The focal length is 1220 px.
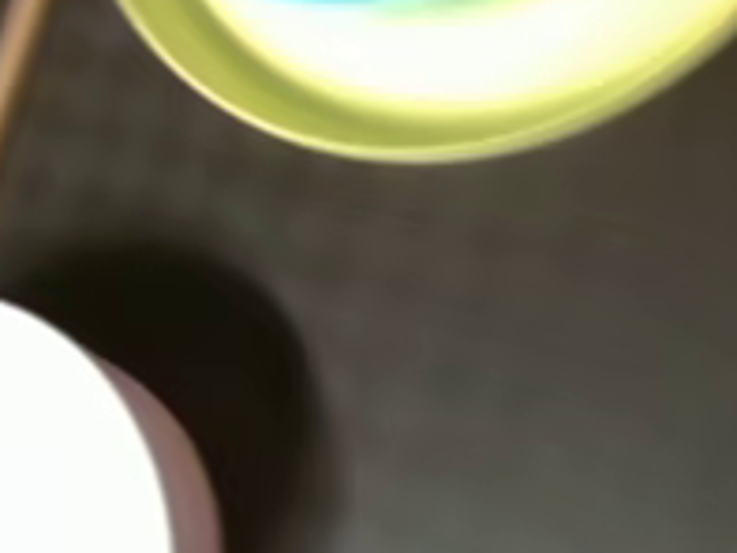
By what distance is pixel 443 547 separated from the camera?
27.0cm

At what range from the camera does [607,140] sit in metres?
0.27

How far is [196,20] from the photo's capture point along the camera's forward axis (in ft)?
0.98

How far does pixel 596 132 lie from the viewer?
0.27m

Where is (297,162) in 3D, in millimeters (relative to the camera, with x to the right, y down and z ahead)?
(-17, -27, 296)

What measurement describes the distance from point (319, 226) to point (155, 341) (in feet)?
0.17

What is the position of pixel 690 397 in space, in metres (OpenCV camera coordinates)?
(0.069, 0.026, 0.255)

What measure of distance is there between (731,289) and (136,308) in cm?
14.4

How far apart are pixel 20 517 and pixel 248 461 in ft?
0.21

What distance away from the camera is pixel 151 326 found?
30.4cm

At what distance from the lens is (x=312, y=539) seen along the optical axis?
0.923 ft

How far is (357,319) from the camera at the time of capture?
0.935 feet

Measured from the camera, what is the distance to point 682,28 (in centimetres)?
25.8

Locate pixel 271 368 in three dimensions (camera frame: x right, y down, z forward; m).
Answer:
(-0.023, 0.022, 0.291)

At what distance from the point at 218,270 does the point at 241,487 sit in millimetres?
53

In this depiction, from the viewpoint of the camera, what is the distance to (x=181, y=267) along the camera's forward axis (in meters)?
0.30
